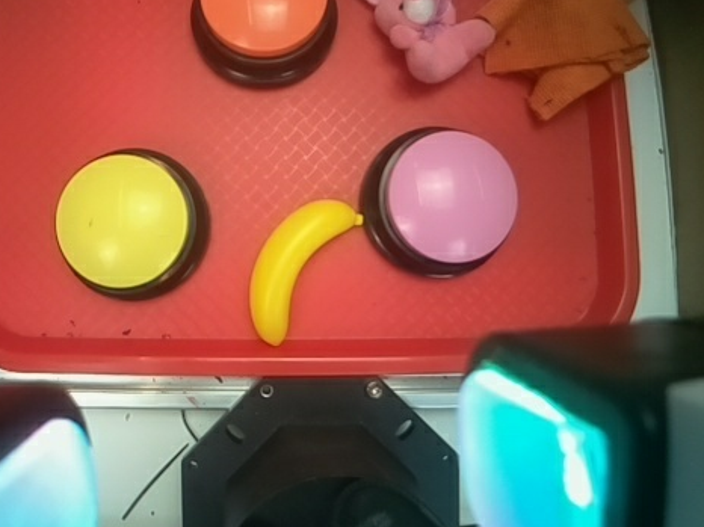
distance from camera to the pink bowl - Not found
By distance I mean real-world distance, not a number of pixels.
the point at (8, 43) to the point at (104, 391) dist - 22.2 cm
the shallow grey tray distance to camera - No shallow grey tray in view
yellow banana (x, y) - (290, 271)
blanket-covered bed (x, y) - Not in this picture
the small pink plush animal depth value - 27.2 cm
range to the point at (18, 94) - 26.7 cm
